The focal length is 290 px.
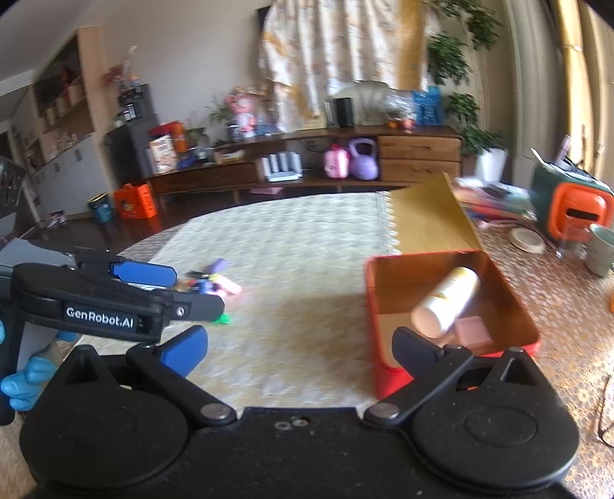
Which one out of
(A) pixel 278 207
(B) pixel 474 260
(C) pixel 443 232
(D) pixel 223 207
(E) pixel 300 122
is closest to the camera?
(B) pixel 474 260

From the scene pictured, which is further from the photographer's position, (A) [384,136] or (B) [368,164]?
(B) [368,164]

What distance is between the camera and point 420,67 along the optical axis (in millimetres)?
1338

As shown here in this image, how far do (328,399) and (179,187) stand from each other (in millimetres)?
2361

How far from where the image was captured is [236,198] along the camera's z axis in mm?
2155

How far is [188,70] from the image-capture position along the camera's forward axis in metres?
1.914

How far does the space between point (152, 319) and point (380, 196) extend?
0.666 metres

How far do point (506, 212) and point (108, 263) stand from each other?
2.261 ft

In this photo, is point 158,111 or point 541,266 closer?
point 541,266

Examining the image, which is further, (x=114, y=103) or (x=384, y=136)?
(x=114, y=103)

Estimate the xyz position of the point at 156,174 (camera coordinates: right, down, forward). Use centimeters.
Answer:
(-129.5, -78.2, 224.3)

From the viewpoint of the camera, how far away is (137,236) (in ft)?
6.752

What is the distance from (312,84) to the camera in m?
1.649

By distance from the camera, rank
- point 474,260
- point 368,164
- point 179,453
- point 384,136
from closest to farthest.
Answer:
point 179,453 < point 474,260 < point 384,136 < point 368,164

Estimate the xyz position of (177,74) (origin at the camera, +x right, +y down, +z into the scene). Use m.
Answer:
(-1.092, -1.663, 1.957)

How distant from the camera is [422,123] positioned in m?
1.648

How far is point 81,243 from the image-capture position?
2.263m

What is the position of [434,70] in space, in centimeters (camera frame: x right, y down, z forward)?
(80.8, -116.1, 130.9)

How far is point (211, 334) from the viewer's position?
0.388 m

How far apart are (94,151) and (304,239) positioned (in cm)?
305.5

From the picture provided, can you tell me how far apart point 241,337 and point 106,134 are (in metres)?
2.891

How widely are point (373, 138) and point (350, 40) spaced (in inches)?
26.97

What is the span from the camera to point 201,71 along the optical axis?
1896 mm
